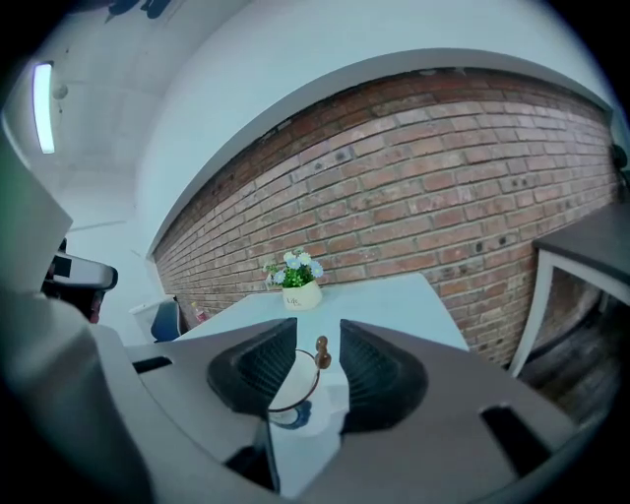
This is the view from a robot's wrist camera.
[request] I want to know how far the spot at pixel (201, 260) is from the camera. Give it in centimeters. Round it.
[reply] 93 centimeters
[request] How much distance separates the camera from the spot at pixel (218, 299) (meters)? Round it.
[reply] 0.93 meters
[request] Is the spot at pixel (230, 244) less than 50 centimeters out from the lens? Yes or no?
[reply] No
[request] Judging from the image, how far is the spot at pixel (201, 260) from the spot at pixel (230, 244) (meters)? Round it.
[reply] 0.43 meters
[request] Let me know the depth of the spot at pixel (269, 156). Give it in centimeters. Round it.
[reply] 55 centimeters
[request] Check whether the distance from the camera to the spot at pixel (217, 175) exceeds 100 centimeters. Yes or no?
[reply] No
